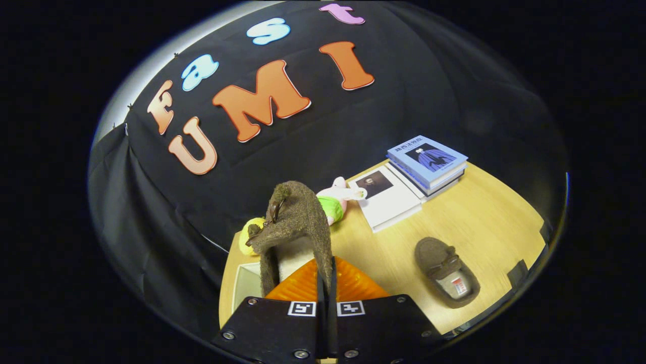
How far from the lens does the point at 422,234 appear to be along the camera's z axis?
36.1 cm

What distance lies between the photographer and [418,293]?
24.2 centimetres

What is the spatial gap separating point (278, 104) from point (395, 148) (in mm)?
509

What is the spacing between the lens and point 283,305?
62 mm

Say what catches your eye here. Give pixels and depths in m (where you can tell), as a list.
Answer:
- brown felt shoe [295,222]
- storage box [245,286]: 0.295 m
- white open book [388,199]: 0.471 m
- wooden table [484,217]

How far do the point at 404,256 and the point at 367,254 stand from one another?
10.3 centimetres

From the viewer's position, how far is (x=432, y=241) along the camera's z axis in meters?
0.287

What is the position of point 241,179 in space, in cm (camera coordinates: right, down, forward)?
(-42.8, -5.2, 74.4)

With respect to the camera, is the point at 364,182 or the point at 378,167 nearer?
the point at 364,182

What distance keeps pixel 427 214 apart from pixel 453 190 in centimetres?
13.2

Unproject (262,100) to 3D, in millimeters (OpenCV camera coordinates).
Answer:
(-267, -419, 550)

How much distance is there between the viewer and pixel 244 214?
2.826 ft

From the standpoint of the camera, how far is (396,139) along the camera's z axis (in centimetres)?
72.6

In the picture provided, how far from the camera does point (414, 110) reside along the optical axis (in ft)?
2.114

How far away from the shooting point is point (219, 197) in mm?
785

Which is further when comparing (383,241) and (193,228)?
(193,228)

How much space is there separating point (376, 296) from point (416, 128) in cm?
86.1

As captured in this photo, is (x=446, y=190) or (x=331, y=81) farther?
(x=331, y=81)
